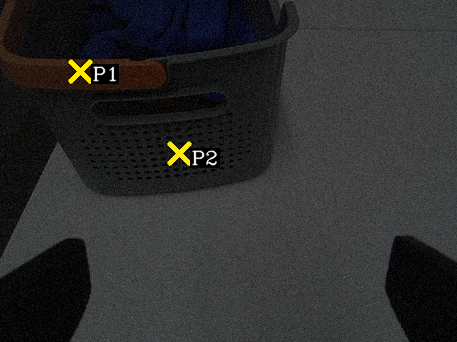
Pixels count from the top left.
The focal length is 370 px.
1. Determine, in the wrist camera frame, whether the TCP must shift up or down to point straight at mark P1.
Up.
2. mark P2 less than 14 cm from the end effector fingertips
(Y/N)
N.
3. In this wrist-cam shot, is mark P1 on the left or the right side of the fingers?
Left.
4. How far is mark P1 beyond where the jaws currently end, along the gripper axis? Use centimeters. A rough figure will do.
About 20 cm.
